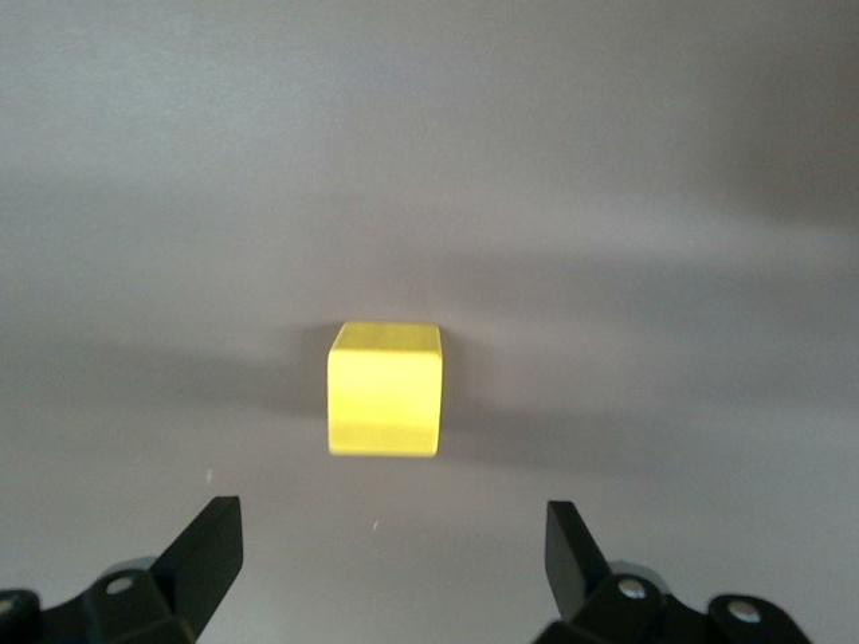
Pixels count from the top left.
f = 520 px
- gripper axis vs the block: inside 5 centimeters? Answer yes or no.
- Yes
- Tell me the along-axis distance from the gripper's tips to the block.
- 6.8 centimeters
